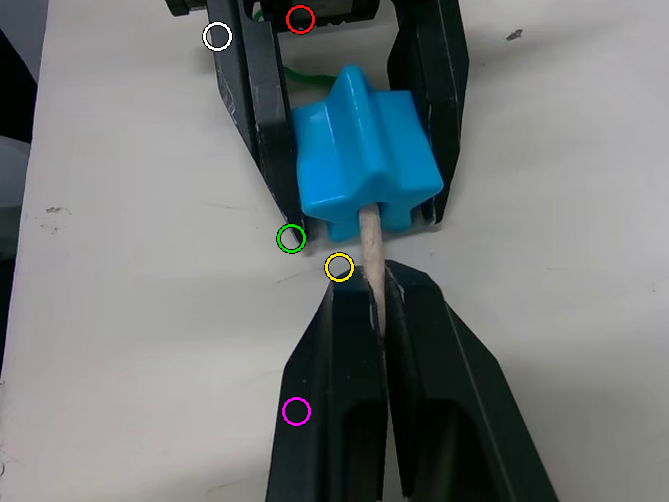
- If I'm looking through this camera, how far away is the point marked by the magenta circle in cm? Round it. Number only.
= 6
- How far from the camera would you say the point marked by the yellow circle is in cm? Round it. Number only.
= 11
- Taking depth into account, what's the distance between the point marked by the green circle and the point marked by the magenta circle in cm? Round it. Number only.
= 6
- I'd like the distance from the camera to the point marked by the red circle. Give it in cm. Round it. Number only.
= 12
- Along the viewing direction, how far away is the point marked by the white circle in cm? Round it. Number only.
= 10
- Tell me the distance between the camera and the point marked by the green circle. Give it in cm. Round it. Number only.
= 12
